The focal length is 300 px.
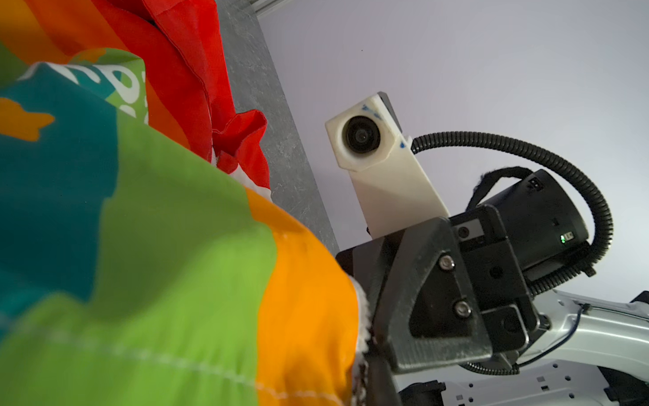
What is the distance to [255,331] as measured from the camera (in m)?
0.07

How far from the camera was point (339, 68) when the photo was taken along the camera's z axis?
670 mm

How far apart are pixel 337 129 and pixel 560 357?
1.000 ft

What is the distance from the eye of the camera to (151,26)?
9.72 inches

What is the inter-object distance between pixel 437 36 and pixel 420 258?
2.121 ft

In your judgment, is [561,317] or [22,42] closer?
[22,42]

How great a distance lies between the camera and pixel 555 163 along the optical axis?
165 mm

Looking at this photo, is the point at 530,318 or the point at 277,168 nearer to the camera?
the point at 530,318

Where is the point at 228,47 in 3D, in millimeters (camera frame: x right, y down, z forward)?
(-146, -226, 480)

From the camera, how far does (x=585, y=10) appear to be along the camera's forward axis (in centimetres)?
55.1

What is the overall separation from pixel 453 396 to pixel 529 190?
0.32 m

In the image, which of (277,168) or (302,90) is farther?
(302,90)

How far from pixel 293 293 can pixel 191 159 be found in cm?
4.5

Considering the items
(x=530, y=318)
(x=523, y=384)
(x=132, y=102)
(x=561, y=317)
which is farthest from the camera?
(x=523, y=384)

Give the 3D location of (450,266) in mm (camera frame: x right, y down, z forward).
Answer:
(52, 25, 120)

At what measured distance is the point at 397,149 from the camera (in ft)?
0.44

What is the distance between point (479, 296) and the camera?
0.416 feet

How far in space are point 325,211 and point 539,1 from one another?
0.58 meters

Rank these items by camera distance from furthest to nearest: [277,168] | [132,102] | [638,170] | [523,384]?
1. [638,170]
2. [277,168]
3. [523,384]
4. [132,102]

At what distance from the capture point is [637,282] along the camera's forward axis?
1.945 feet

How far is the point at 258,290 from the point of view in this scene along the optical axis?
7.0 cm

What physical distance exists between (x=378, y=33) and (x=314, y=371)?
697 mm

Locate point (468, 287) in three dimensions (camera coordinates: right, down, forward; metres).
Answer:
(0.059, 0.032, 0.117)
